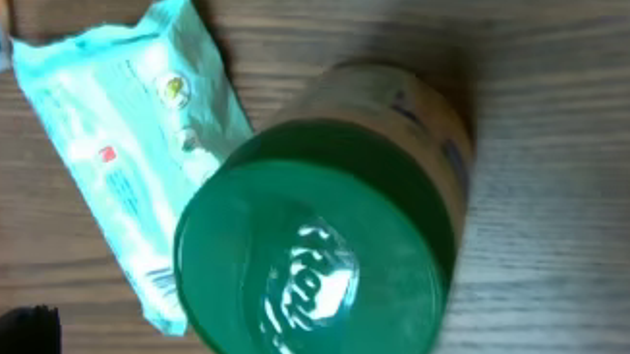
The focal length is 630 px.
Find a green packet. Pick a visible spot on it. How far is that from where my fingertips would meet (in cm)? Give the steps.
Where the fingertips would meet: at (346, 344), depth ~ 9.5 cm
Green packet: at (128, 89), depth ~ 20.4 cm
Ahead = object depth - fingertip depth = 20.4 - 9.5 = 10.9 cm
Right of the fingertips ~ -7.1 cm
Down from the fingertips ~ -4.3 cm
Distance = sqrt(ahead**2 + right**2 + down**2) = sqrt(10.9**2 + (-7.1)**2 + (-4.3)**2) = 13.7 cm
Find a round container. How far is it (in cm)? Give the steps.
Position in the image: (321, 223)
Edge pixels: (247, 143), (437, 333)
Size in the image = sqrt((437 - 247)**2 + (333 - 143)**2) = 269 px
True size ~ 5.9 cm
Distance from the camera = focal length * true size / size in the image = 630 * 5.9 / 269 = 13.8 cm
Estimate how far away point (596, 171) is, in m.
0.201
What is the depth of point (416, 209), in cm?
13.4
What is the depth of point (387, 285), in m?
0.134
